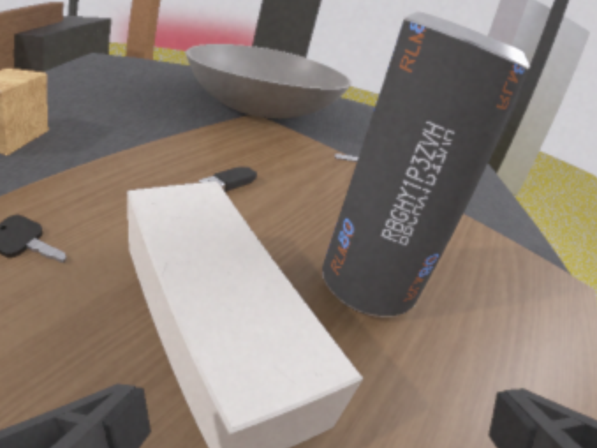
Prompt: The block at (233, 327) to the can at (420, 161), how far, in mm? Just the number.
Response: 87

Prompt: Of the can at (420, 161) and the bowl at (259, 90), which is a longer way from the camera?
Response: bowl

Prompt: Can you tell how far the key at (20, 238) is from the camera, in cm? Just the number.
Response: 16.6

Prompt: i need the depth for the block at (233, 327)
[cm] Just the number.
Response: 11.8

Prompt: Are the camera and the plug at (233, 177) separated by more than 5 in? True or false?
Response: True

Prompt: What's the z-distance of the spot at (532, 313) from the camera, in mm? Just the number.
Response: 216

